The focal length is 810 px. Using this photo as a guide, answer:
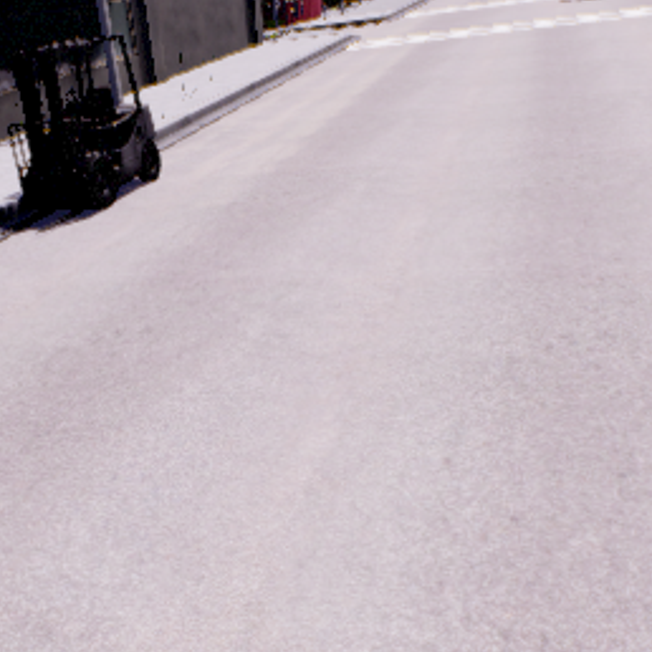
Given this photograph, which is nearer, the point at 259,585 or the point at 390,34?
the point at 259,585

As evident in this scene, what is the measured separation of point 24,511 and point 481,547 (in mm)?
2650

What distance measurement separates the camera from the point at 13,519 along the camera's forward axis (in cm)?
454

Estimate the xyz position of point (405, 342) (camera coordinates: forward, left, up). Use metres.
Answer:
(6.64, -0.58, -0.17)

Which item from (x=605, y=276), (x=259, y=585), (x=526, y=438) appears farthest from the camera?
(x=605, y=276)

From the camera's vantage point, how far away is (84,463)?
512cm

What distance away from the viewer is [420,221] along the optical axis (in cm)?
985

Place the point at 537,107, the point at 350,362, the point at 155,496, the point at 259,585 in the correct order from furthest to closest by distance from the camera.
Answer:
the point at 537,107, the point at 350,362, the point at 155,496, the point at 259,585

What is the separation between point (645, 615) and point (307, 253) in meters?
5.97

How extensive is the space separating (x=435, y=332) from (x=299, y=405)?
61.6 inches

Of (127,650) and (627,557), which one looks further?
(627,557)

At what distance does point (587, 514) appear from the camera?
4.40 m

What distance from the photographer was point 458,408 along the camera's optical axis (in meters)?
5.56

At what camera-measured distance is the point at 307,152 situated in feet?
47.3

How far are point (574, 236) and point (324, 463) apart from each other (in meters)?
4.84

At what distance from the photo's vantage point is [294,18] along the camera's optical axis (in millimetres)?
50481

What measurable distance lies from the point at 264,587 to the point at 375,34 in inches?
1433

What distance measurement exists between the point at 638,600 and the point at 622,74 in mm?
16635

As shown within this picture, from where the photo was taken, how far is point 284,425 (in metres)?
5.46

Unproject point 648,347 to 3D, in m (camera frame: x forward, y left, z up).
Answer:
(6.26, -2.23, -0.21)

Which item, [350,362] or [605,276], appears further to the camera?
[605,276]

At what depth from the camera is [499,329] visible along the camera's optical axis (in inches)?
266

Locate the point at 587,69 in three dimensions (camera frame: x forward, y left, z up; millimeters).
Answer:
(19867, -5460, 5370)
